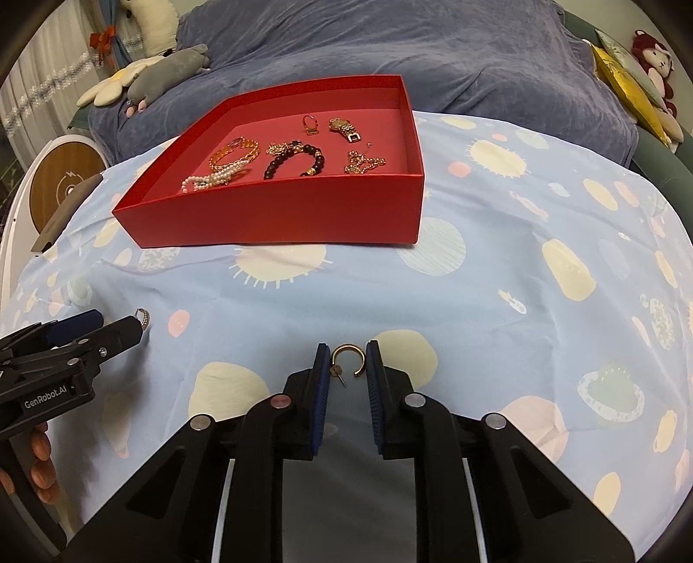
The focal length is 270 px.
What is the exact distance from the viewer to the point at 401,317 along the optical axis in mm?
136

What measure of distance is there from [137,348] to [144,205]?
100 mm

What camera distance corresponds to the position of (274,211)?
0.145m

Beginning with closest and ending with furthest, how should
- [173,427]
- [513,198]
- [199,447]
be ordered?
1. [199,447]
2. [173,427]
3. [513,198]

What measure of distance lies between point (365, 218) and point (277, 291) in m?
0.064

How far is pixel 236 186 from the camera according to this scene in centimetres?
13.0

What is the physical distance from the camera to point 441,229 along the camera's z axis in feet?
0.548

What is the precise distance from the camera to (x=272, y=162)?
0.739ft

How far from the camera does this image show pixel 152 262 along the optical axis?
180 millimetres

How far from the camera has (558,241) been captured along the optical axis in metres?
0.142

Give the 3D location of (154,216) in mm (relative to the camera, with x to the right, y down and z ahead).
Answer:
(-141, -47, 154)

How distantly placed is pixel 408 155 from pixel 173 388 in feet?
0.772

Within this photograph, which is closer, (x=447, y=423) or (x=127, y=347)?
(x=447, y=423)

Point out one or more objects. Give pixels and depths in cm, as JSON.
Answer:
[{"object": "red box", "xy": [280, 212], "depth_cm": 14.5}]

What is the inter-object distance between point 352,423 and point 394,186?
11.2 centimetres

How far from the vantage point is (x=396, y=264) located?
0.506 feet

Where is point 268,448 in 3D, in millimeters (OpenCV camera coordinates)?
(-19, 40, 53)

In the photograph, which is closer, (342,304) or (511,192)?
(342,304)
